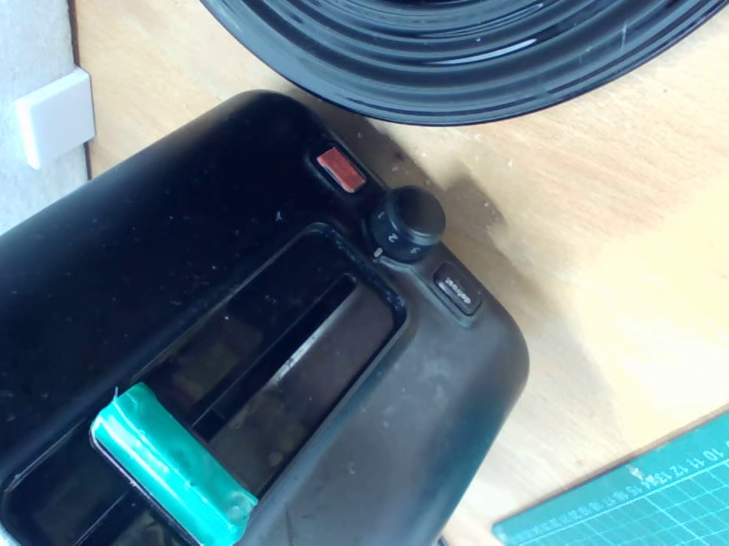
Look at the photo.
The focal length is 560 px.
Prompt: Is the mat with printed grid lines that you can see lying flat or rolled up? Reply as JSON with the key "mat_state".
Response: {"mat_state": "flat"}

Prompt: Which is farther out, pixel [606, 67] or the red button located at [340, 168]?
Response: The red button located at [340, 168].

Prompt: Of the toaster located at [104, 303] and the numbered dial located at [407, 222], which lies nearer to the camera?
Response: The toaster.

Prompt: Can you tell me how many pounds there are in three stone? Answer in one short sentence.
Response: There are 42 pounds in three stone.

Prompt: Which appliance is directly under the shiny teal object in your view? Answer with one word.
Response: Toaster

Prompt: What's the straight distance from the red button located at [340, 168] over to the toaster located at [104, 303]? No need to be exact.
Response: Around 14 cm.

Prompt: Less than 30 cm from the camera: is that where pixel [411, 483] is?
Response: Yes.

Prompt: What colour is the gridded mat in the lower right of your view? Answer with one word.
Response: Green

